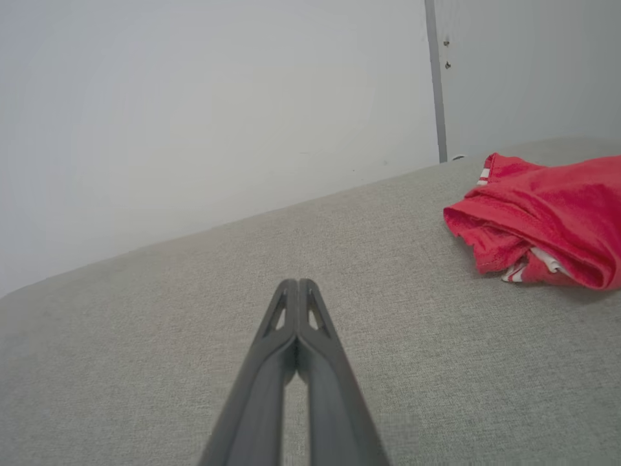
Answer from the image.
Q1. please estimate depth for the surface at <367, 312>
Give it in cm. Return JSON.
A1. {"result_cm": 23.5}

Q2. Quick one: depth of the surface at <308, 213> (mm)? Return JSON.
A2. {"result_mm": 410}

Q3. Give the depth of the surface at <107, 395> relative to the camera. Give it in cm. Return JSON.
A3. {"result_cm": 24.0}

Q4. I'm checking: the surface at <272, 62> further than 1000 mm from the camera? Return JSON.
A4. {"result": false}

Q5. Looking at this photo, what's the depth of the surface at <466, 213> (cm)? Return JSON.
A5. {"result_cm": 26.1}

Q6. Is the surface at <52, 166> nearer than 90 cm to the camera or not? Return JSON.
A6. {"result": true}

